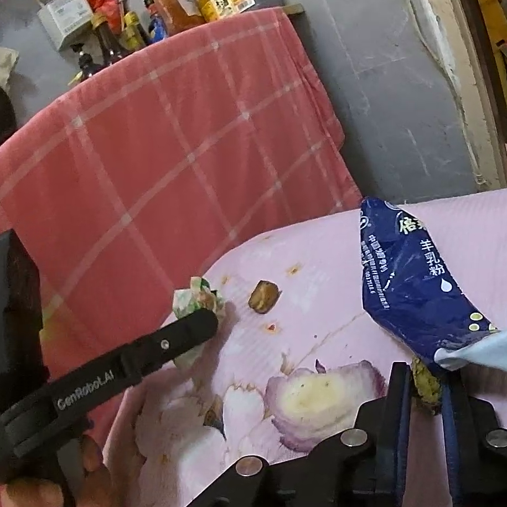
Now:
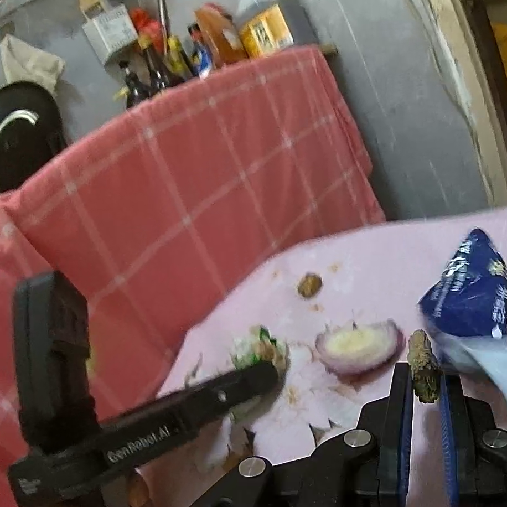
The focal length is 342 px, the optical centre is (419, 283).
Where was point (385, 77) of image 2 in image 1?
[358, 38]
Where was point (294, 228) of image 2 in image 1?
[255, 212]
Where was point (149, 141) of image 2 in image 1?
[78, 131]
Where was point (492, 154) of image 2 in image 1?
[478, 120]
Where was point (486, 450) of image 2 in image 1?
on the gripper
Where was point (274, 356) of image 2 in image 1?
moved
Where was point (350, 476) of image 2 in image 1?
on the gripper
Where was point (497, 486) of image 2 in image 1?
on the gripper
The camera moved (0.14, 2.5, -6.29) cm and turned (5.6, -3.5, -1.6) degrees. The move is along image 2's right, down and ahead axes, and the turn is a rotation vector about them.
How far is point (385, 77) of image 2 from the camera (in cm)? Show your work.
In image 1: (358, 38)
Lens distortion: too large to triangulate
Depth ~ 57.8 cm
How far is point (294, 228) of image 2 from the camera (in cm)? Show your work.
In image 1: (255, 212)
Lens distortion: too large to triangulate
Depth ~ 47.0 cm
